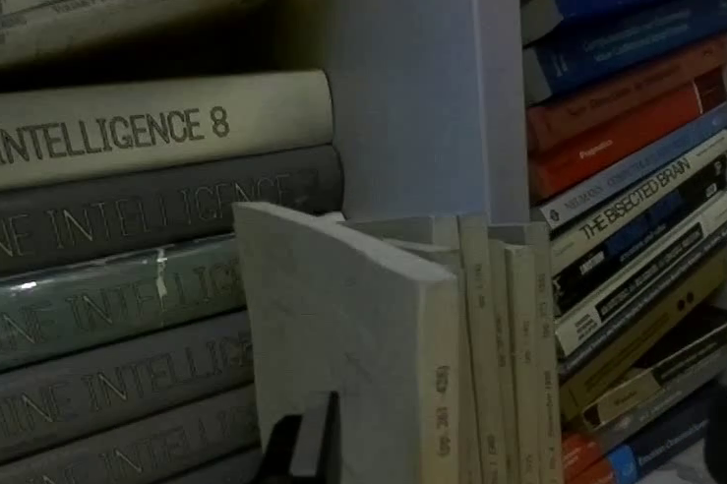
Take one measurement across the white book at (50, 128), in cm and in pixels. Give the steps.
Real span: about 4.1 cm
Edge pixels: (47, 89), (55, 181)
Span in the image = sqrt((55 - 47)^2 + (181 - 89)^2) = 92 px
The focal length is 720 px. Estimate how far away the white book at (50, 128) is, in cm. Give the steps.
Depth = focal length * real span / span in the image = 720 * 4.1 / 92 = 32.1 cm
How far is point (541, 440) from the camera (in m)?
0.287
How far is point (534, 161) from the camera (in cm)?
50.8
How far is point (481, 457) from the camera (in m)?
0.265
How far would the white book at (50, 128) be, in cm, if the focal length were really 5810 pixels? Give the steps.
Depth = focal length * real span / span in the image = 5810 * 4.1 / 92 = 258.9 cm
